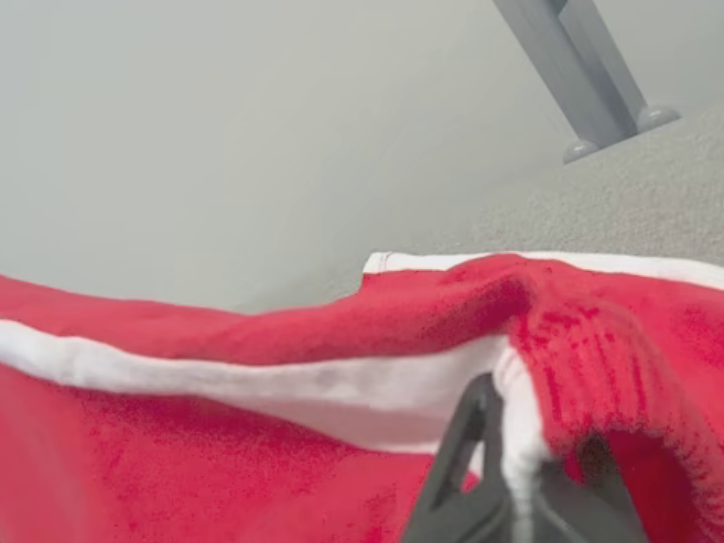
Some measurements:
The spot at (589,207) lies at roughly 324 mm from the camera.
Measured point to point, the spot at (467,125) and the spot at (276,61) are 190 mm apart.
Of the pair the spot at (26,493) and the spot at (28,171), the one farther out is the spot at (28,171).
From the lens, the spot at (513,90) is about 655 mm away.
Relative to the camera, the spot at (467,125) sits at a depth of 700 mm.
